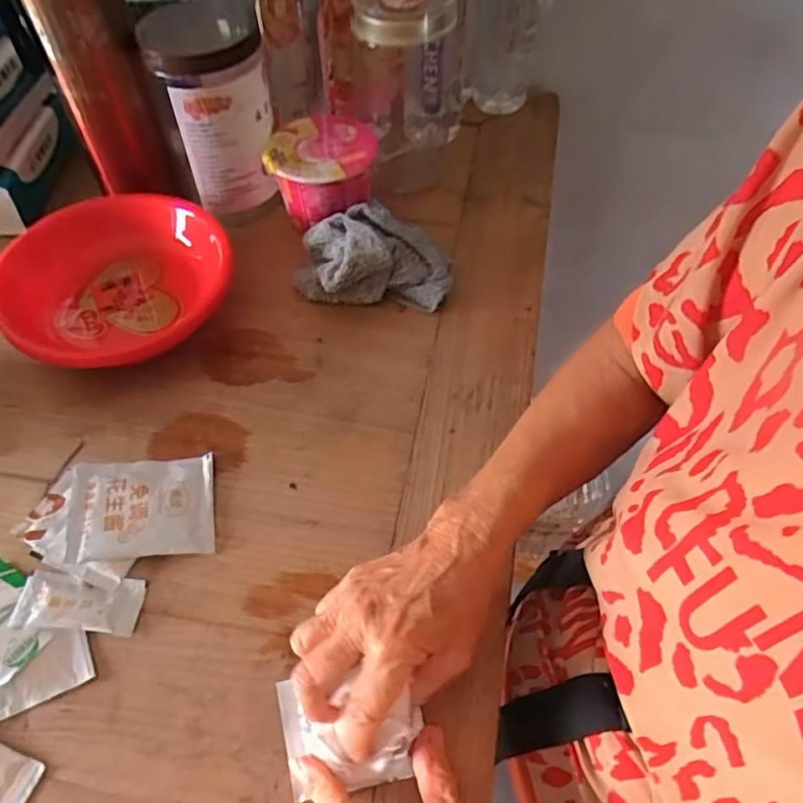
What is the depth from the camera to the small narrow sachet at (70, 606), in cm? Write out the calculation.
Edges: (19, 596), (141, 610)
Physical span across the line of sight ≈ 7.9 cm
Span in pixels = √((141 - 19)² + (610 - 596)²) = 123 px
Focal length ≈ 610 px
Depth = focal length · physical span / span in pixels = 610 · 7.9 / 123 = 39.2 cm
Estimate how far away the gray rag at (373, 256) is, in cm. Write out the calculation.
Edges: (295, 275), (451, 275)
Physical span across the line of sight ≈ 13.3 cm
Span in pixels = 451 - 295 = 156 px
Depth = focal length · physical span / span in pixels = 610 · 13.3 / 156 = 52.0 cm
